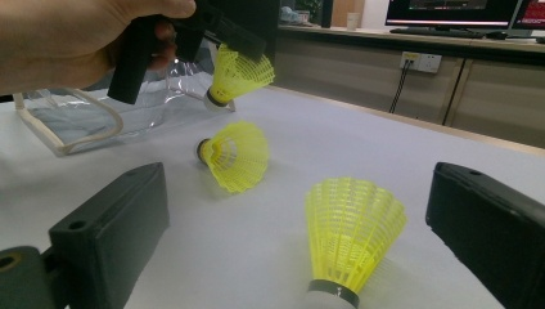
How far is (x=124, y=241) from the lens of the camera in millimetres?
67

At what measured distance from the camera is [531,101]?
1171mm

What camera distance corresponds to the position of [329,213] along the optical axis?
16.8 centimetres

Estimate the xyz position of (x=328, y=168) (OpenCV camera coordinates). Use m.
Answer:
(0.061, 0.015, 0.305)

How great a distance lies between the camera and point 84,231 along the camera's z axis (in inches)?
2.21

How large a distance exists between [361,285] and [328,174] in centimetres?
15.3

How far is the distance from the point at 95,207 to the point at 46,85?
19.0 cm

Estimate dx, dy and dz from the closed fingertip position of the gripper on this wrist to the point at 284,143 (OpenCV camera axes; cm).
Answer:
(0.7, -2.0, 24.4)

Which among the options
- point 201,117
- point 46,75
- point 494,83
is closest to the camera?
point 46,75

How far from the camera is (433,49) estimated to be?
51.43 inches

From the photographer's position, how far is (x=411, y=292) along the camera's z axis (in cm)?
17.1

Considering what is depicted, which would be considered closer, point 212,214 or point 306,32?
point 212,214

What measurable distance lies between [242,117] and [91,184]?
23.1 cm

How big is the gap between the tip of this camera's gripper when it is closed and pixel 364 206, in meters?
0.07

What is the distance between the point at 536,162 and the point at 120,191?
1.416 feet

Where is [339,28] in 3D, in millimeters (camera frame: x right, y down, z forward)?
(383, -707, 1575)

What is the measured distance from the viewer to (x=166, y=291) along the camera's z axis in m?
0.17

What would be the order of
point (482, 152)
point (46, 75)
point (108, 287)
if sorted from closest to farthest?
1. point (108, 287)
2. point (46, 75)
3. point (482, 152)

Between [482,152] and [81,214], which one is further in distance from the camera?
[482,152]

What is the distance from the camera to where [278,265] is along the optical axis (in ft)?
0.61

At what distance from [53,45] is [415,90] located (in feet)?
5.04

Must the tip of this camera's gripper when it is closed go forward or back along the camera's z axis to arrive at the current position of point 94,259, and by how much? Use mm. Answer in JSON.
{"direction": "back", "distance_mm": 55}

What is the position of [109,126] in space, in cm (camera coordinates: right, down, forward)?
(-21.9, -3.7, 37.5)

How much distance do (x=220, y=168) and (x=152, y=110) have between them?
24.0 centimetres

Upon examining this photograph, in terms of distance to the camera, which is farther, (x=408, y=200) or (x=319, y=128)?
(x=319, y=128)

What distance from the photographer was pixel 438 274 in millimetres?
183

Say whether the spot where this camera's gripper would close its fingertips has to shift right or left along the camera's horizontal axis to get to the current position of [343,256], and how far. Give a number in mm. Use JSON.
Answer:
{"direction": "right", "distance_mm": 30}
